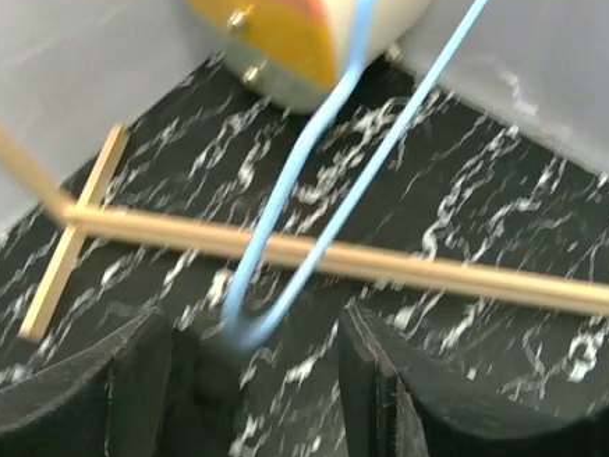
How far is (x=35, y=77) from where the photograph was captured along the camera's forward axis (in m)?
0.60

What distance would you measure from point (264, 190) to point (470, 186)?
223mm

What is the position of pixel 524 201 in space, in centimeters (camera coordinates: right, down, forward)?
(22.6, -2.7, 57.2)

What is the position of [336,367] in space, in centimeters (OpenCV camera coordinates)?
(3.0, 13.0, 51.1)

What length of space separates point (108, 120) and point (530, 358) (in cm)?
56.7

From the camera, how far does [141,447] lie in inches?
4.93

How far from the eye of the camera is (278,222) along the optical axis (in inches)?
23.48

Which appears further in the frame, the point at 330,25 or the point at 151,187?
the point at 151,187

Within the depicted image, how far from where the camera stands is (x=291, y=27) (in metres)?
0.52

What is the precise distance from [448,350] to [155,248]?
0.32 metres

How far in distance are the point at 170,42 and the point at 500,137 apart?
42.3 cm

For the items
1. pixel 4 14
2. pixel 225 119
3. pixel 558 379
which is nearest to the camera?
pixel 558 379

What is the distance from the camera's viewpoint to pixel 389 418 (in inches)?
3.98

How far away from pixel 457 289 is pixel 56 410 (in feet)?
1.57

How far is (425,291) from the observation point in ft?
1.76

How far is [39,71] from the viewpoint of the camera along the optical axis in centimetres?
60.3

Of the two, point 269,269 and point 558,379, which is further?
point 269,269

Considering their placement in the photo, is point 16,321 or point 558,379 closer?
point 558,379

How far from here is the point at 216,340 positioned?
1.767 feet

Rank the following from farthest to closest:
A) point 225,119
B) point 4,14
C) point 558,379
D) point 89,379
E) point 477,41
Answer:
point 225,119
point 477,41
point 4,14
point 558,379
point 89,379

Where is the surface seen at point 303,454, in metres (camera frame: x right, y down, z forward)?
(-0.001, 0.201, 0.476)

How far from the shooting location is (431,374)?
95 millimetres

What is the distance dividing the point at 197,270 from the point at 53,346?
169 millimetres
